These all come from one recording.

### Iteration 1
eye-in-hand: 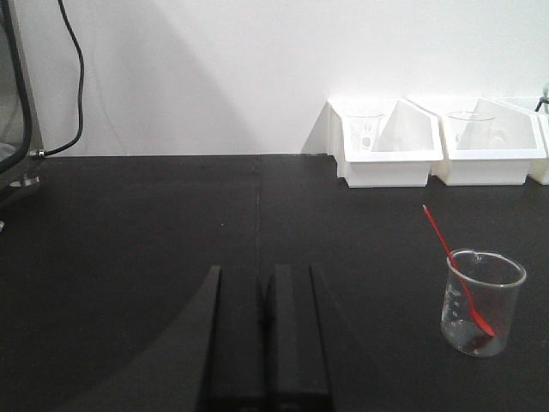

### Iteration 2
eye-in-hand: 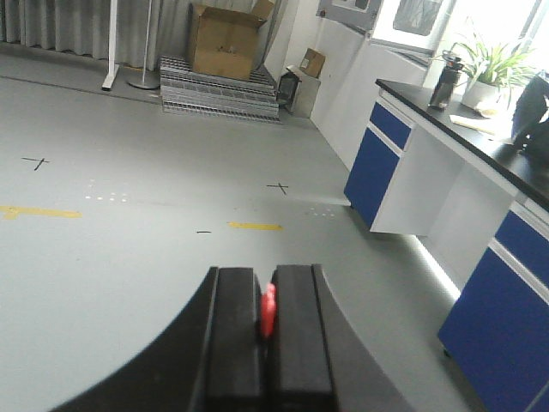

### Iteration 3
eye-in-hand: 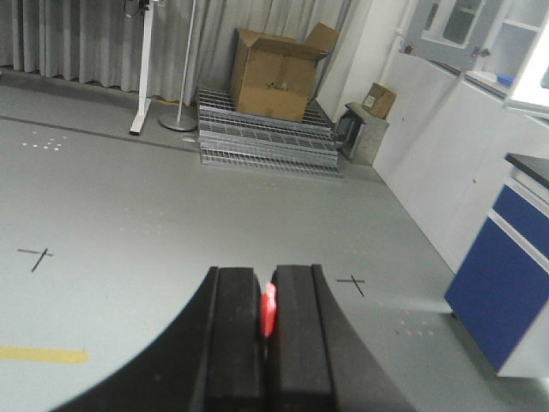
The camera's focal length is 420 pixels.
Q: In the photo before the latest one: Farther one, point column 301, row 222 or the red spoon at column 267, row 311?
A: point column 301, row 222
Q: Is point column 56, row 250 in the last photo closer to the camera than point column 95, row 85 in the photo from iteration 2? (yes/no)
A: yes
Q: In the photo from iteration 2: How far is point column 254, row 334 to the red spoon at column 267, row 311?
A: 8 mm
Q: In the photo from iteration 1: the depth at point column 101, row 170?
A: 807 mm
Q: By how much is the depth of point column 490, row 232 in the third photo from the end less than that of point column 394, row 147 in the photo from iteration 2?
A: 1444 mm
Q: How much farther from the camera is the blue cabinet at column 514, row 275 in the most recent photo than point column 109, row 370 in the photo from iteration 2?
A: 241 mm
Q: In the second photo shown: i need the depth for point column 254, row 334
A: 90 mm
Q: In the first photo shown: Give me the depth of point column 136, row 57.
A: 832 mm
